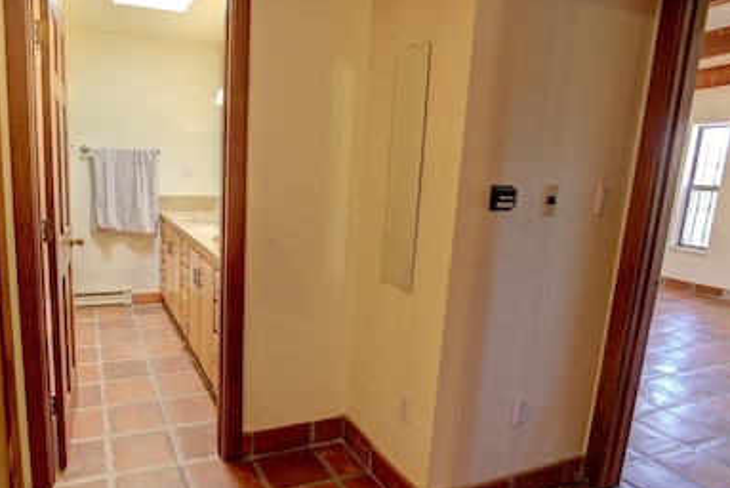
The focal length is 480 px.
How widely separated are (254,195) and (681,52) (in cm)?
170

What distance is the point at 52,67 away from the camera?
1825 mm

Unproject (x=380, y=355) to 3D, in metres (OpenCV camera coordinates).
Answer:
(0.04, 0.50, 2.21)

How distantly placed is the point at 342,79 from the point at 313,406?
1571mm

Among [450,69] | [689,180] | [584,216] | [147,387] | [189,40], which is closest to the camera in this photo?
[450,69]

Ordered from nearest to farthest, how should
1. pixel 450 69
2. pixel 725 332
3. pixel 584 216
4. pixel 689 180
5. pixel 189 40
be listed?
pixel 450 69 < pixel 584 216 < pixel 189 40 < pixel 725 332 < pixel 689 180

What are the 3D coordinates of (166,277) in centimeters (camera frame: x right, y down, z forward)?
(-178, 30, 399)

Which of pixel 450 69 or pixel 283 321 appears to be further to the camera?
pixel 283 321

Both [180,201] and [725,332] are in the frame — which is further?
[725,332]

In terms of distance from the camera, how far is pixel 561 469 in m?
2.33

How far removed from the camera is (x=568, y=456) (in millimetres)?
2350

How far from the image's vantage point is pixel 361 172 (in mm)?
2278

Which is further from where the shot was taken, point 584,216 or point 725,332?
point 725,332

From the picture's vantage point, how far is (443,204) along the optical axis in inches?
71.9

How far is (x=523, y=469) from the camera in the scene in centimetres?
221

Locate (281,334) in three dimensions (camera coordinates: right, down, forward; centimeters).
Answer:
(-41, 43, 222)

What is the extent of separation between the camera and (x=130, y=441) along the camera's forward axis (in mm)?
2175

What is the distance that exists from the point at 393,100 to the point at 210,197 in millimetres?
2855

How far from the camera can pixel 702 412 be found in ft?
11.0

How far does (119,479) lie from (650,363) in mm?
3799

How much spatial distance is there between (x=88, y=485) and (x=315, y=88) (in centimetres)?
197

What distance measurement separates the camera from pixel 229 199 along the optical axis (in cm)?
198

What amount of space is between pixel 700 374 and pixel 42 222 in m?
4.35
